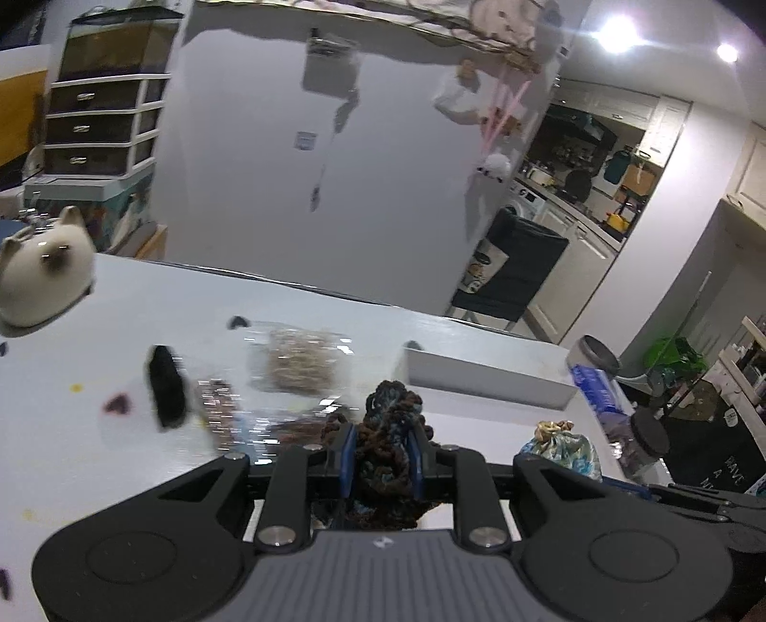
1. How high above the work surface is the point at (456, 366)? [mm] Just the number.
39
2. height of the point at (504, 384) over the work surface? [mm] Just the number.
27
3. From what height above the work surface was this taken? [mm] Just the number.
309
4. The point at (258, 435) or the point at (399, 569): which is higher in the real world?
point at (399, 569)
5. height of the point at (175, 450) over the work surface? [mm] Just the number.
0
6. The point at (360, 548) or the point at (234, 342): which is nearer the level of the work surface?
point at (234, 342)
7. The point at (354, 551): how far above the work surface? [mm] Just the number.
247
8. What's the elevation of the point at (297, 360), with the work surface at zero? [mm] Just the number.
26
